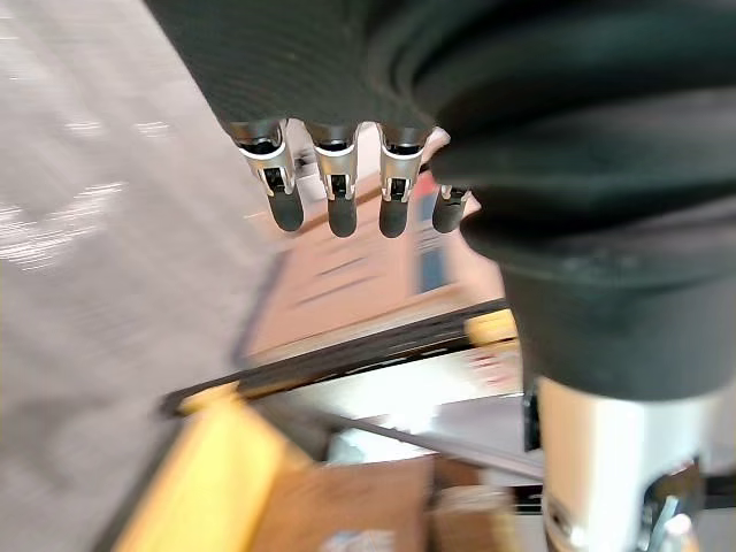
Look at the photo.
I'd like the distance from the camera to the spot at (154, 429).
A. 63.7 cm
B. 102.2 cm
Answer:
A. 63.7 cm
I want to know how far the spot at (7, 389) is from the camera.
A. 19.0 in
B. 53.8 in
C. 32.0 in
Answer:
A. 19.0 in
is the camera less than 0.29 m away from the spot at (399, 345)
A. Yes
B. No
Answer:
B. No
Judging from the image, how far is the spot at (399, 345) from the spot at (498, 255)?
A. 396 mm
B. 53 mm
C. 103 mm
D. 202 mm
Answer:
A. 396 mm
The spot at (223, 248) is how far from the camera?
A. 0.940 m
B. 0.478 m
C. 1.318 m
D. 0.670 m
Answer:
A. 0.940 m
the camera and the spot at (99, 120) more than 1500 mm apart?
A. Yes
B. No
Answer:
B. No
